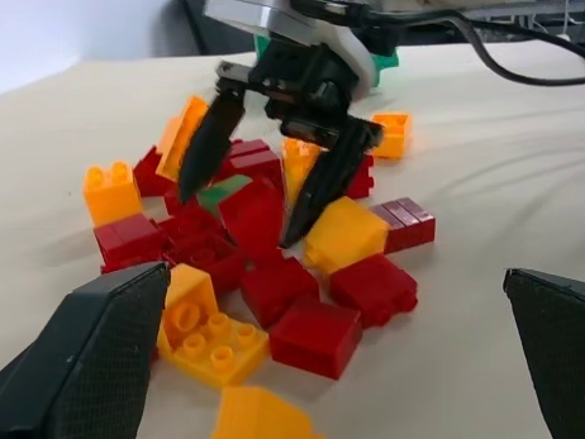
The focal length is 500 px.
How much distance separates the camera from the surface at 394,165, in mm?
Roughly 387 mm.
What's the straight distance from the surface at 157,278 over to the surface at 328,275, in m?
Roughly 0.170 m.
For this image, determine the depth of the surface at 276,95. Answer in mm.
Roughly 271 mm.
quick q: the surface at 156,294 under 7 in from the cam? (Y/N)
Y.
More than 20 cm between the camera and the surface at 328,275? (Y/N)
Y.
